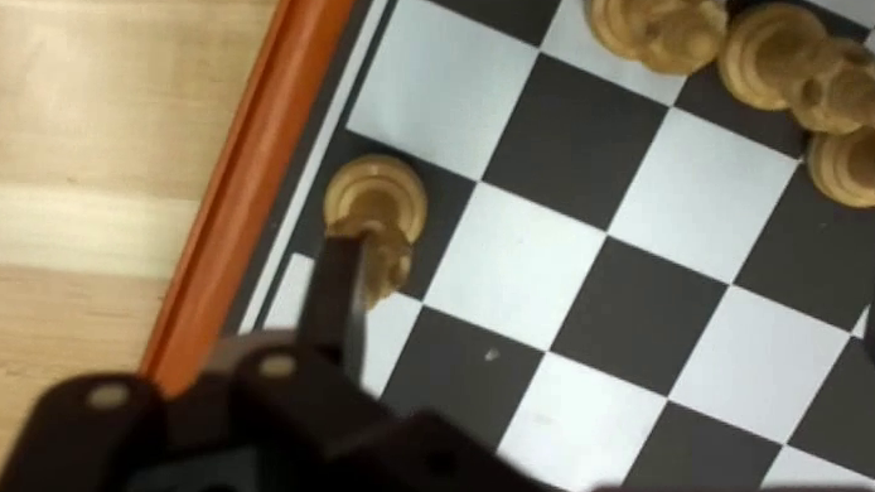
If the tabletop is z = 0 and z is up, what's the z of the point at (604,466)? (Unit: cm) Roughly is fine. It's 2 cm up.
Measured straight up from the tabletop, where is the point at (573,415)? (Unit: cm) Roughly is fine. It's 2 cm up.
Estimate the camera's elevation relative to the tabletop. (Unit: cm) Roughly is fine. The camera is at 27 cm.
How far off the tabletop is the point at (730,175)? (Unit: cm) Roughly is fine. It's 2 cm up.
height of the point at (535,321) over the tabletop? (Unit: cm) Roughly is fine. Its height is 2 cm.
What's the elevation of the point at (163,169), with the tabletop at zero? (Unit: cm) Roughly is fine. Its height is 0 cm.
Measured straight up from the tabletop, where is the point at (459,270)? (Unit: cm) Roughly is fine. Its height is 2 cm.
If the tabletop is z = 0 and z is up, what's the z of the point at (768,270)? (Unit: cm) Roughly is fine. It's 2 cm up.
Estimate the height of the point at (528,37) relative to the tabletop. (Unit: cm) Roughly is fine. It's 2 cm up.
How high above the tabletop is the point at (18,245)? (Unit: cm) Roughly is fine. It's 0 cm up.
